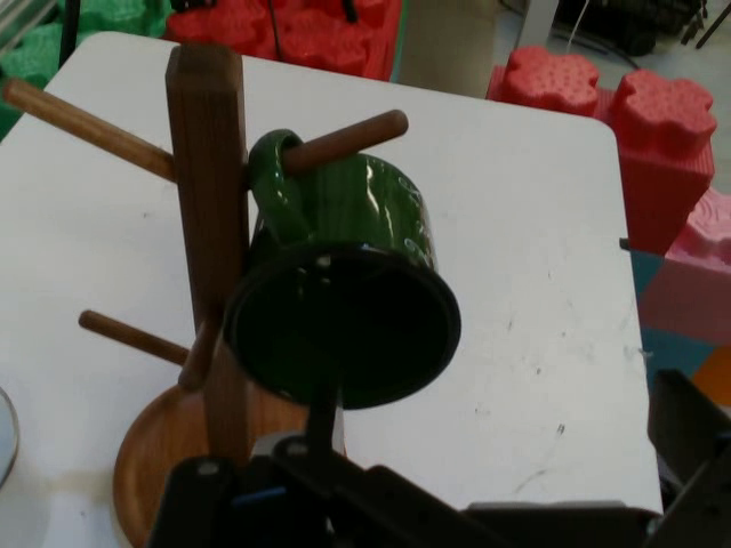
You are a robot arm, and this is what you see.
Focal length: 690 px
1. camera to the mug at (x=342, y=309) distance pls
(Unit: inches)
The camera is 12.4 inches from the mug at (x=342, y=309).
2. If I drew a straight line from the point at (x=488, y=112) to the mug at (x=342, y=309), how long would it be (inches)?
20.3 inches or so.
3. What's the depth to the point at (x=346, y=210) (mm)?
That's 259 millimeters.
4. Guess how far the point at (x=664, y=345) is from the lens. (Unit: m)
Around 1.148 meters.
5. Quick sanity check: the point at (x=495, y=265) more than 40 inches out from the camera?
no
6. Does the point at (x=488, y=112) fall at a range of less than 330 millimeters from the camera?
no
